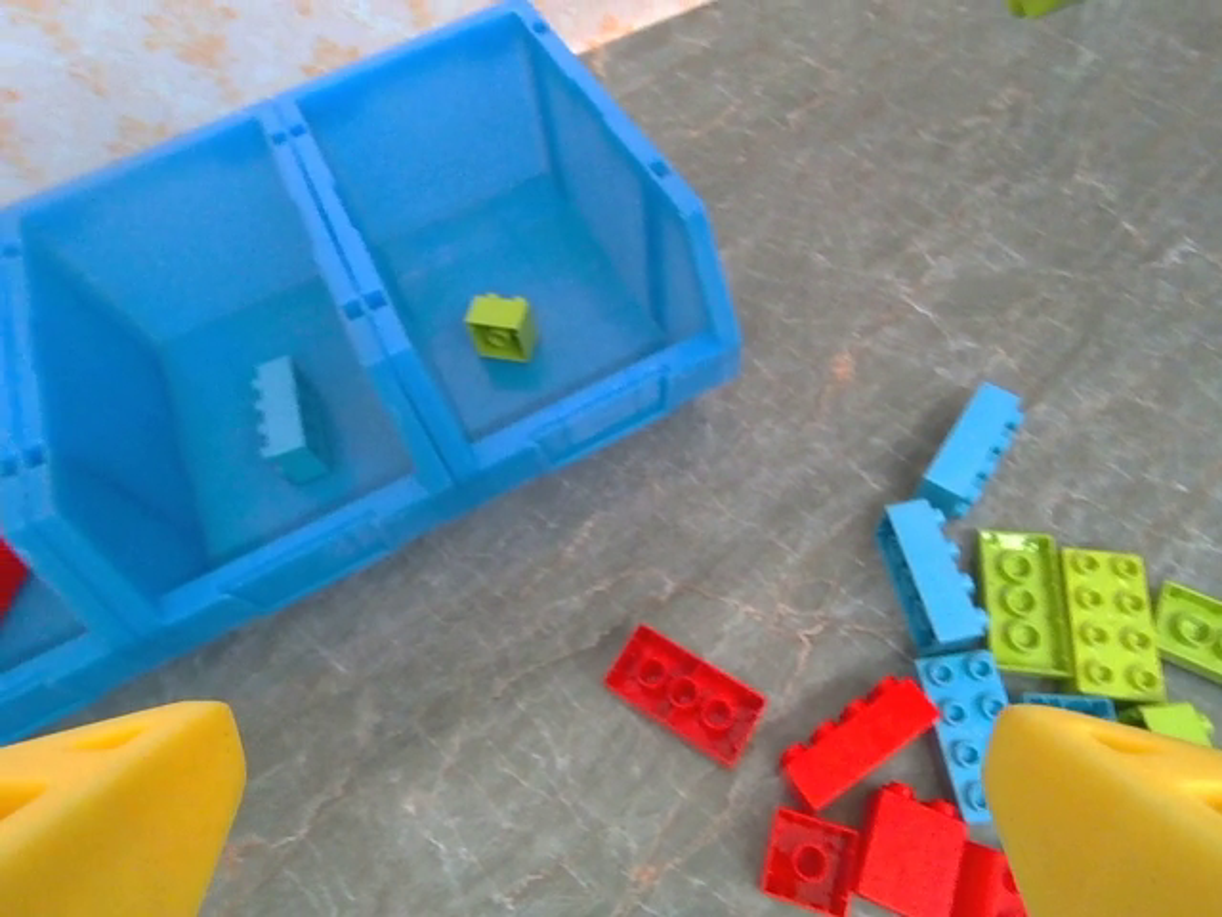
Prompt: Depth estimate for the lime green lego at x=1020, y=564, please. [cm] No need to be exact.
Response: around 34 cm

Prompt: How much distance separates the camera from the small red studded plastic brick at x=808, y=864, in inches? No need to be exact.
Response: around 11 in

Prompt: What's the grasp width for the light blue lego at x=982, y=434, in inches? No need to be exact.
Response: around 1 in

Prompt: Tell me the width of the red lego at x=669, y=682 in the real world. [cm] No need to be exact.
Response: around 3 cm

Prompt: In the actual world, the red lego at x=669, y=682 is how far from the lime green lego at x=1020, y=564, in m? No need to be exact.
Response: around 0.17 m

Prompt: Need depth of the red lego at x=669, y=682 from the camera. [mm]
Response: around 326 mm

